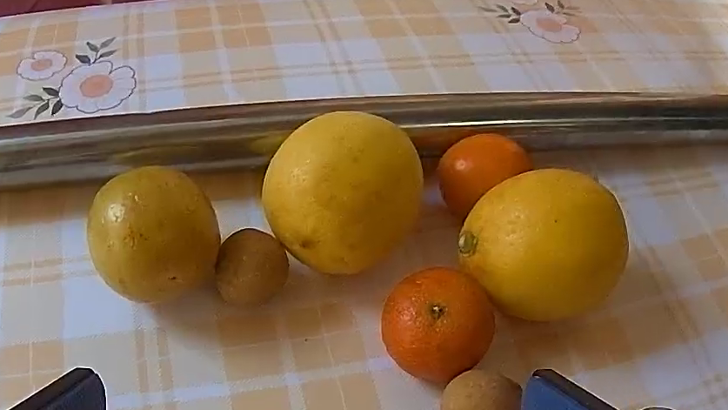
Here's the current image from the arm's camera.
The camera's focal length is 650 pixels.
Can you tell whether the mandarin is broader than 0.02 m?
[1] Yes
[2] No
1
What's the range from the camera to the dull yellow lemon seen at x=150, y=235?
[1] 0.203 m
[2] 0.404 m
1
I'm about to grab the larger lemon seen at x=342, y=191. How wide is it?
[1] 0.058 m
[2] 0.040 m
1
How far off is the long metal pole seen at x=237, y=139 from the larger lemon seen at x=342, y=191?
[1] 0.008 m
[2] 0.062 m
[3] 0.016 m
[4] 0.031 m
2
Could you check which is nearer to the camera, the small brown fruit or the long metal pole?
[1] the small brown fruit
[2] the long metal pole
1
